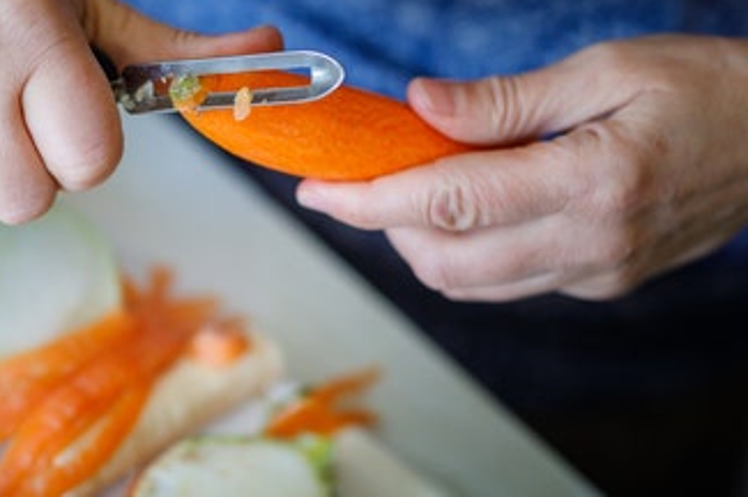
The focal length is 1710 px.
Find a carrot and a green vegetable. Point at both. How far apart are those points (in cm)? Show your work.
Carrot: pixel (321, 132), depth ≈ 51.2 cm
Green vegetable: pixel (19, 288), depth ≈ 62.4 cm
Gap in the image plane ≈ 11.7 cm
Depth gap = 62.4 - 51.2 = 11.2 cm
Distance = sqrt(gap in the image plane^2 + depth gap^2) = sqrt(11.7^2 + 11.2^2) = 16.2 cm
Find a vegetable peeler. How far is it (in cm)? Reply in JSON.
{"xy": [127, 86], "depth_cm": 50.0}
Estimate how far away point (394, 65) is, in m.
0.667
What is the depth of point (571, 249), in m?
0.543
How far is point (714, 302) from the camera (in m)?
0.738
